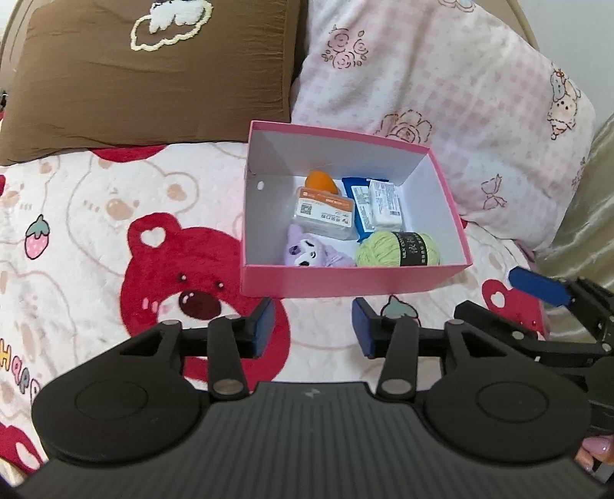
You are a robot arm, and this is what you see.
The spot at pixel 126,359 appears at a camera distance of sixty-four millimetres.
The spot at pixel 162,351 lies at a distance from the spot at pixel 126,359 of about twelve millimetres.
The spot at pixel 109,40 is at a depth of three hundred eight millimetres.
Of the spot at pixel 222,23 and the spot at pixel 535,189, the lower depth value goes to the spot at pixel 222,23.
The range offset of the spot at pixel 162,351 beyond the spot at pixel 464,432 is twenty-nine millimetres.
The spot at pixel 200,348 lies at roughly eighty-seven millimetres from the camera.
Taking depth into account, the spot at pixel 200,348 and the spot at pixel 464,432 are eighty-two millimetres apart.
